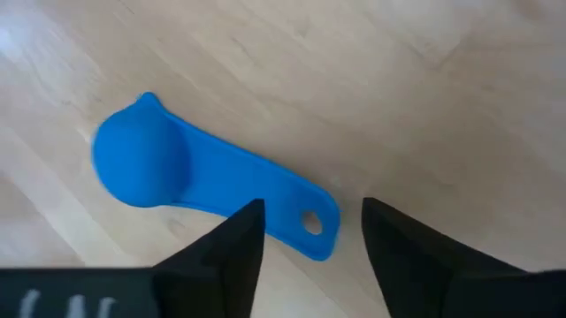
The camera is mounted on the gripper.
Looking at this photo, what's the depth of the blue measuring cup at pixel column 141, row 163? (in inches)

about 4.8 in

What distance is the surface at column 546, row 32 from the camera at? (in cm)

about 7.3 cm

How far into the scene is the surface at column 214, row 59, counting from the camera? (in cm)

about 11.6 cm

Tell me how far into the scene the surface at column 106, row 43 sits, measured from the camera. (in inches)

about 5.5 in

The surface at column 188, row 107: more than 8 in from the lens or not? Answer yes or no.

no

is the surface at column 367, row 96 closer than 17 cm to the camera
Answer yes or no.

yes

